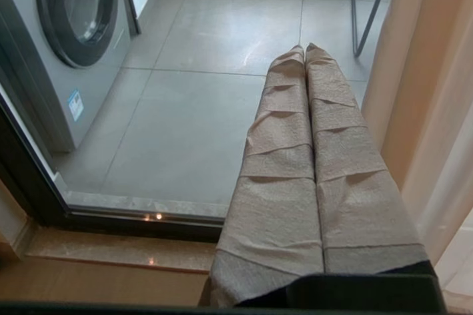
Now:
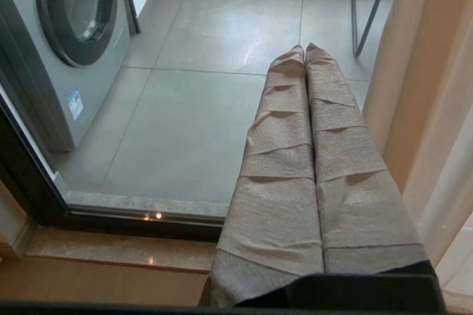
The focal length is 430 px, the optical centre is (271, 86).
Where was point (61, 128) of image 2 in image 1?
[62, 129]
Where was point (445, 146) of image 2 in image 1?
[445, 146]
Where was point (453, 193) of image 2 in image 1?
[452, 193]
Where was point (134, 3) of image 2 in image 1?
[134, 4]
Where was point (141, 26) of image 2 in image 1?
[141, 27]
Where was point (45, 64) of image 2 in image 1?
[45, 64]
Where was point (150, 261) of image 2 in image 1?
[150, 261]
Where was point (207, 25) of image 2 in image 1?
[207, 26]
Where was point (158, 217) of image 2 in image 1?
[158, 217]
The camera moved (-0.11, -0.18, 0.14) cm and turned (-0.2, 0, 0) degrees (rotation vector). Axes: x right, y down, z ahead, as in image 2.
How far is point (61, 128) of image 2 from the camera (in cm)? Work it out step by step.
In image 1: (62, 129)
Lens distortion: small
Without the rotation = (62, 129) rotated by (0.2, 0, 0) degrees = (62, 127)
Shift in x = 62 - 61 = 1 px, too small to triangulate
Depth by eye ≈ 127.5 cm
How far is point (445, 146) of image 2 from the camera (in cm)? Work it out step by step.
In image 1: (445, 146)
Lens distortion: small
Without the rotation = (445, 146) rotated by (0.2, 0, 0) degrees = (445, 144)
Shift in y = 144 - 146 = -2 px, too small to triangulate
Depth by eye ≈ 66.6 cm
